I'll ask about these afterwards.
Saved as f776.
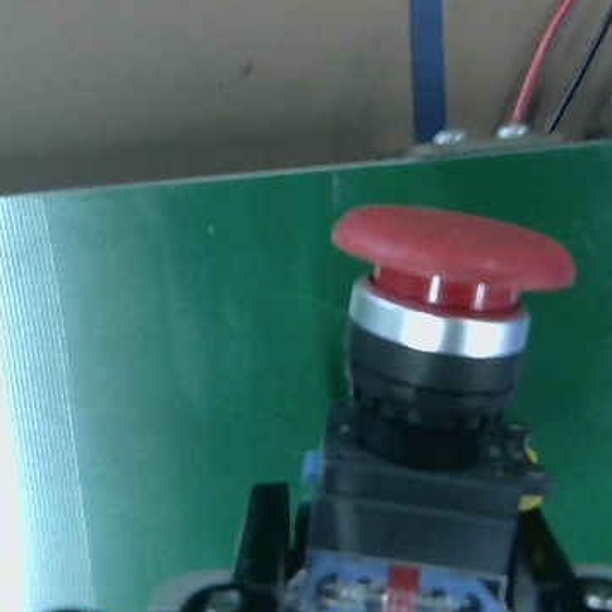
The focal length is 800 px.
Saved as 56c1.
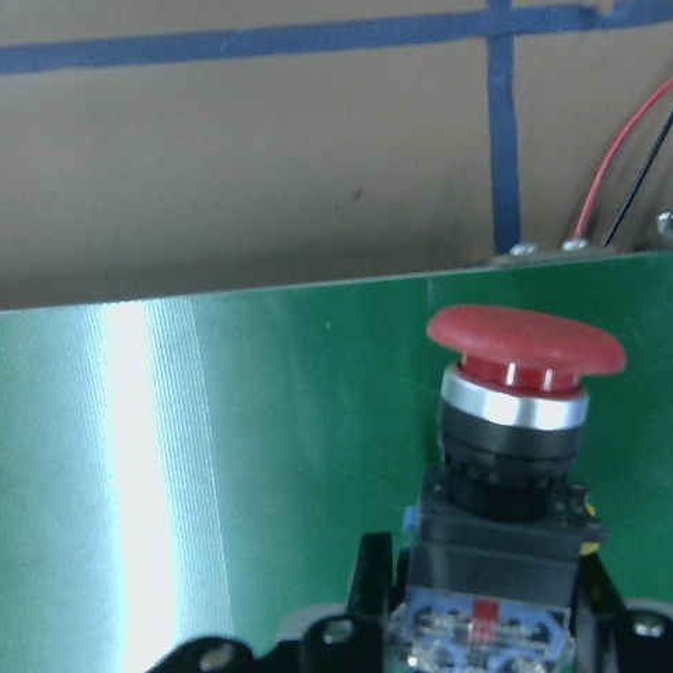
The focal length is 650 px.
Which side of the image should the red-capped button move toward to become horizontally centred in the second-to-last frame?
left
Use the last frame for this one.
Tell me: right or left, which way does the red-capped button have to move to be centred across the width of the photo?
left
